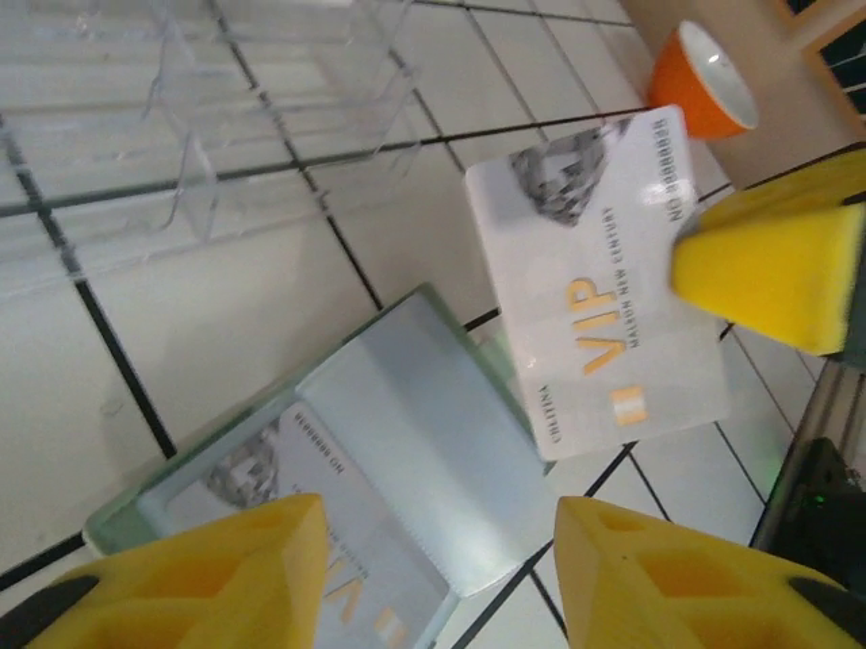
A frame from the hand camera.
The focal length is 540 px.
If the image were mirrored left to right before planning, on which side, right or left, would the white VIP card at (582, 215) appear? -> left
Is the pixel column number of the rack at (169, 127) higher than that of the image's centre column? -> no
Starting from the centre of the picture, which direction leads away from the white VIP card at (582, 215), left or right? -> left
